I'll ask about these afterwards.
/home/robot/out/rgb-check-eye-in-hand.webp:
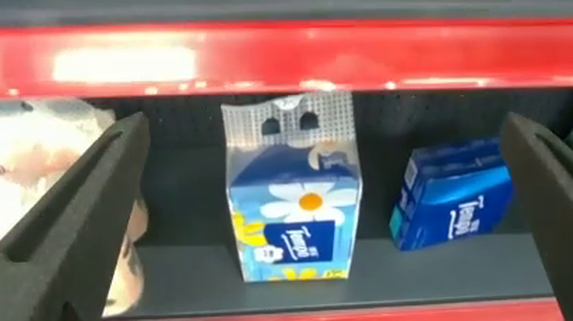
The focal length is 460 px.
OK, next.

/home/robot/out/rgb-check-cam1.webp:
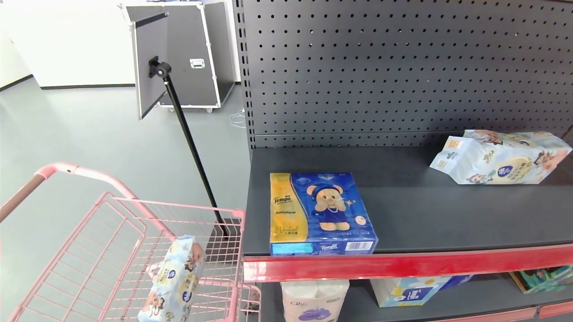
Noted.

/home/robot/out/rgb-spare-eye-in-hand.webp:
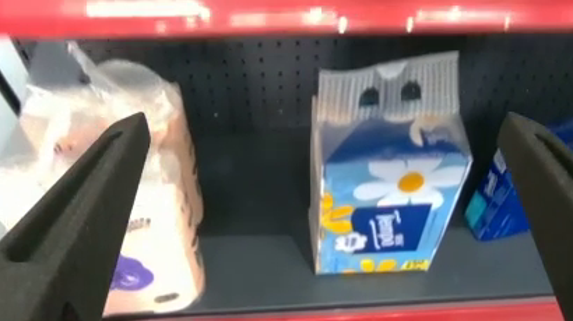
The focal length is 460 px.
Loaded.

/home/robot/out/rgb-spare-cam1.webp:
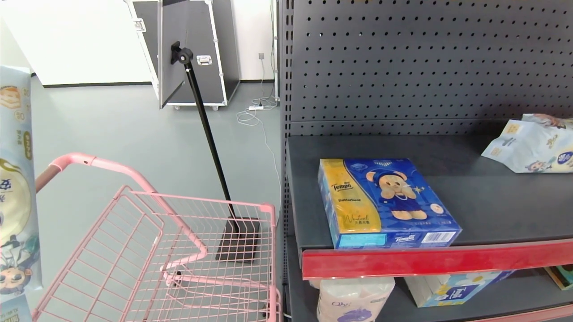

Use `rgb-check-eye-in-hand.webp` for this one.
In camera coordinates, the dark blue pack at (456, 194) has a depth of 54.2 cm.
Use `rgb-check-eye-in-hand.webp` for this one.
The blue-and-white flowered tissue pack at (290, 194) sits 46.1 cm from the camera.
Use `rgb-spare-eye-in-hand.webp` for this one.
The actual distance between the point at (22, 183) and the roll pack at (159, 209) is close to 12.1 cm.
